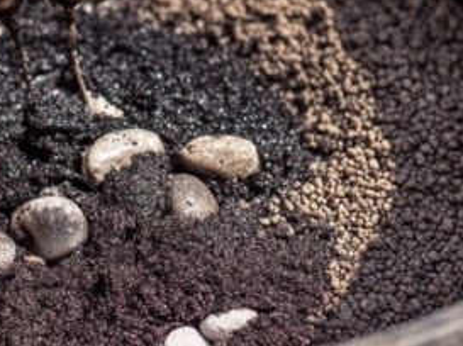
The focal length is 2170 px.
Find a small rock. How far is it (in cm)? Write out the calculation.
Location: (51, 226)
Edges: (12, 214), (87, 238)
Apparent size = √((87 − 12)² + (238 − 214)²) = 79 px
Actual size ≈ 3.5 cm
Distance = focal length × actual size / apparent size = 2170 × 3.5 / 79 = 96.1 cm
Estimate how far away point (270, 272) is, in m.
0.95
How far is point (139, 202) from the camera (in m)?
0.98
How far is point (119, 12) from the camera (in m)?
1.12
